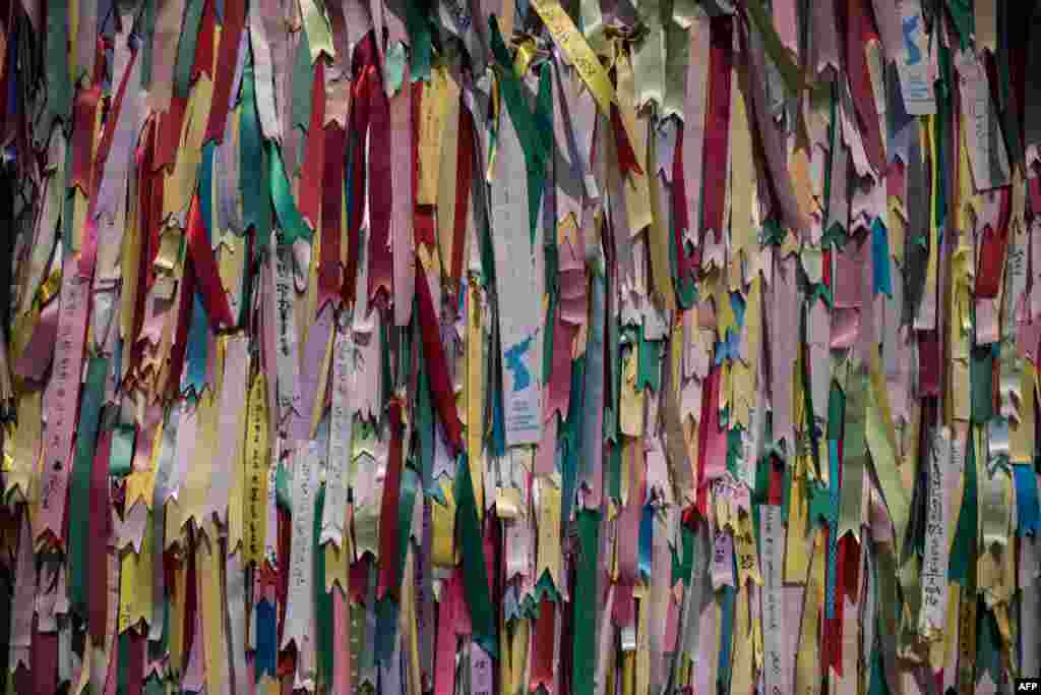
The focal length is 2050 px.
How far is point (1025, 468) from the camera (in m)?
2.38
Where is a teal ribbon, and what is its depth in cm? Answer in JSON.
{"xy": [83, 482], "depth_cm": 221.5}
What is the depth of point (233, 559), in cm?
222.3
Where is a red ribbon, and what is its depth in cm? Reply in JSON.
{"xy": [358, 158], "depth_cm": 226.4}
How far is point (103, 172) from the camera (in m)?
2.23
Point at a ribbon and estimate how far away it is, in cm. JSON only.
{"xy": [62, 402], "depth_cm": 222.4}
